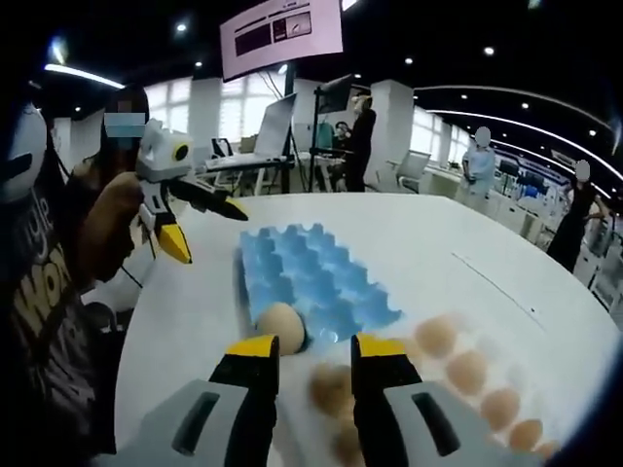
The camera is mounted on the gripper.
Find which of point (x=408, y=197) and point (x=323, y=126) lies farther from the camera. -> point (x=323, y=126)
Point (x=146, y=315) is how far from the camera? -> 18 centimetres
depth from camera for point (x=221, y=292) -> 24 centimetres
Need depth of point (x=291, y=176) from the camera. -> 206 centimetres
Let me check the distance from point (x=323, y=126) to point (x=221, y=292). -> 181 centimetres
